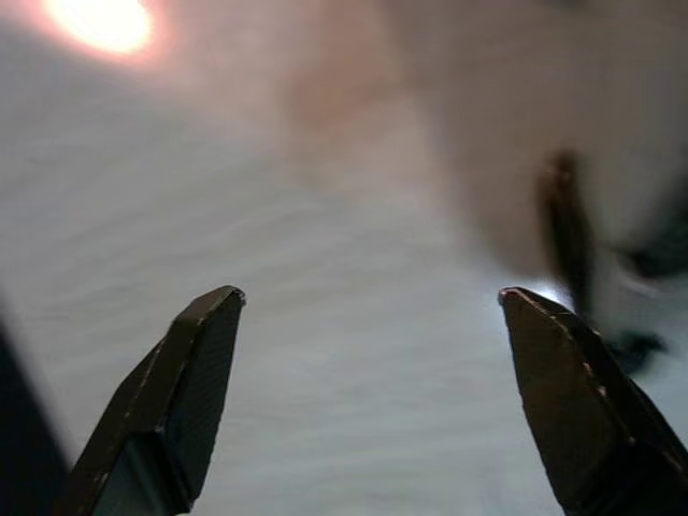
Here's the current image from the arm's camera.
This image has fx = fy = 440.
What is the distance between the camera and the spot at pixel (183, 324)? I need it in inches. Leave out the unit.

3.3

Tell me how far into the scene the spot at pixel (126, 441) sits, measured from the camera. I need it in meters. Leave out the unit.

0.066

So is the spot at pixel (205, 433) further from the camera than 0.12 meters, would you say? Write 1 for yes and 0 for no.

0

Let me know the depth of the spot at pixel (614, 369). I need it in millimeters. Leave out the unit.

75

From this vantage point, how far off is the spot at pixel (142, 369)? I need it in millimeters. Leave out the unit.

77

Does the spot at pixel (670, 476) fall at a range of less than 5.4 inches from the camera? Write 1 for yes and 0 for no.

1

